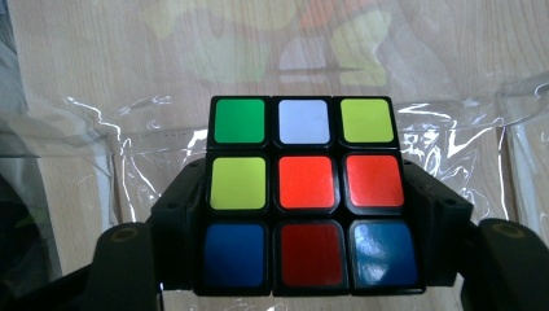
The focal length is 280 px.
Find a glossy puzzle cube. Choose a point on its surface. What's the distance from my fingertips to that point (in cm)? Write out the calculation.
Where the fingertips would meet: pixel (296, 177), depth ≈ 11.2 cm
Glossy puzzle cube: pixel (304, 195), depth ≈ 7.3 cm
Forward = object depth - fingertip depth = 7.3 - 11.2 = -3.9 cm
Right of the fingertips ≈ -0.1 cm
Down from the fingertips ≈ 0.2 cm
Straight-line distance = √(forward² + right² + down²) = √((-3.9)² + (-0.1)² + 0.2²) = 3.9 cm
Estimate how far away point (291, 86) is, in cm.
16.2
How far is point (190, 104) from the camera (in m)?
0.166
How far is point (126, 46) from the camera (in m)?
0.167
